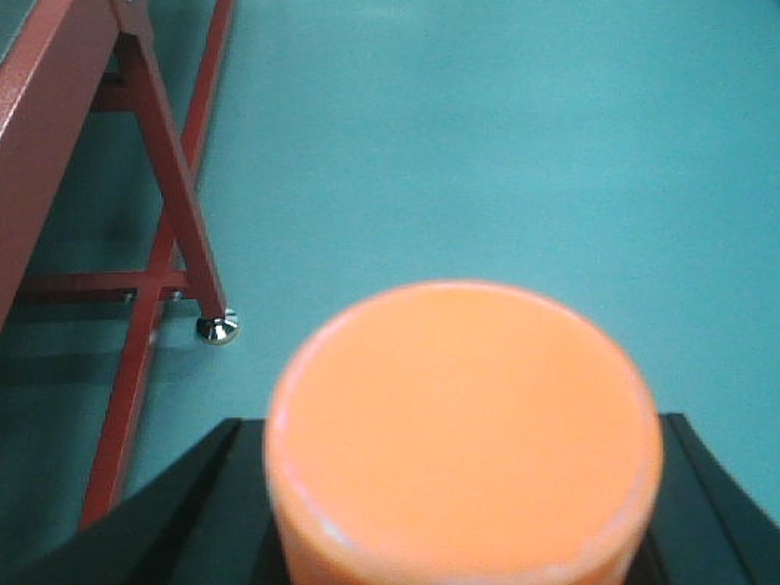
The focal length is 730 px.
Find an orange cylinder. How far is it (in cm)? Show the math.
Pixel: (462, 406)
Endpoints: (265, 462), (662, 462)
Size in the image = 662 - 265 = 397 px
Real size ~ 4.8 cm
Distance from the camera = focal length * real size / size in the image = 730 * 4.8 / 397 = 8.8 cm
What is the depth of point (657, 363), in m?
1.361
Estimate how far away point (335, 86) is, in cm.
197.2
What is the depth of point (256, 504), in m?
0.104
